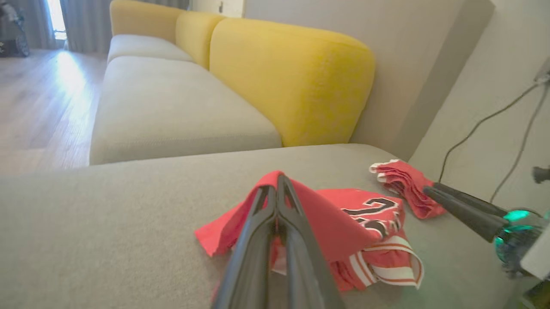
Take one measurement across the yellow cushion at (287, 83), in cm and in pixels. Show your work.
Physical span ≈ 40.7 cm
Endpoints: (280, 134), (297, 26)
Span in the image = sqrt((297 - 280)^2 + (134 - 26)^2) = 109 px
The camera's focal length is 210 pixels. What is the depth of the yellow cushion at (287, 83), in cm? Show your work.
Depth = focal length * physical span / span in the image = 210 * 40.7 / 109 = 78.4 cm
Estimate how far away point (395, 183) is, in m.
0.444
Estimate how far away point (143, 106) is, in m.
0.640
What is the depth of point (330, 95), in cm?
70.8
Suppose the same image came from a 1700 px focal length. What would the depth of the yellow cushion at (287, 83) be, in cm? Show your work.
Depth = focal length * physical span / span in the image = 1700 * 40.7 / 109 = 634.8 cm
